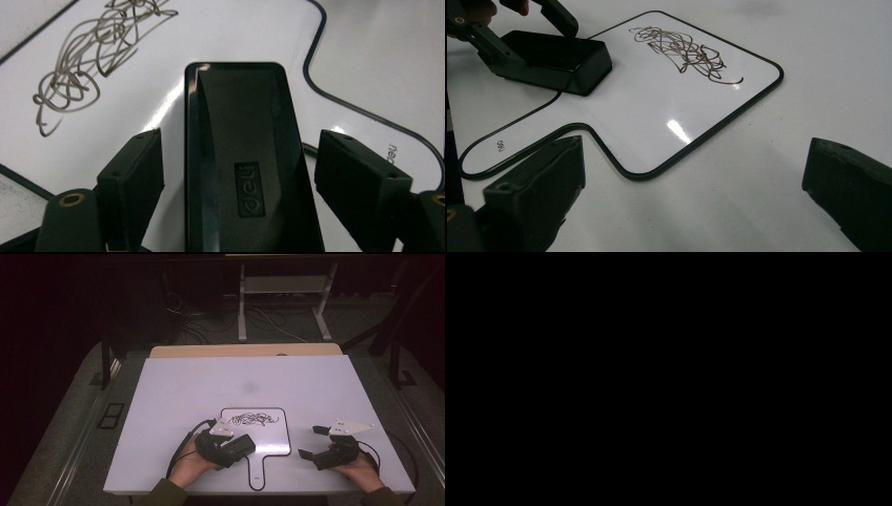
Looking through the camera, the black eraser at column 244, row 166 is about 10.0 cm away.
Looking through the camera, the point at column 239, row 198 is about 9.4 cm away.
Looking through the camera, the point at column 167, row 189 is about 12.3 cm away.
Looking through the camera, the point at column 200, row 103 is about 11.1 cm away.
